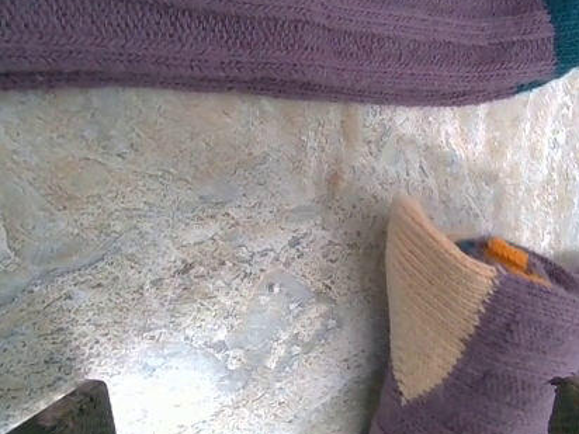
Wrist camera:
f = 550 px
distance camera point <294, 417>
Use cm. 13.8 cm.
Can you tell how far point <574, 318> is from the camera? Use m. 0.113 m.
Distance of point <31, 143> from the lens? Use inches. 3.8 in.
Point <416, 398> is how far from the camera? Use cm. 12.9 cm.
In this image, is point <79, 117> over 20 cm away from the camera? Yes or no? No.
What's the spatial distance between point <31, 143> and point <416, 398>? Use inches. 3.9 in.
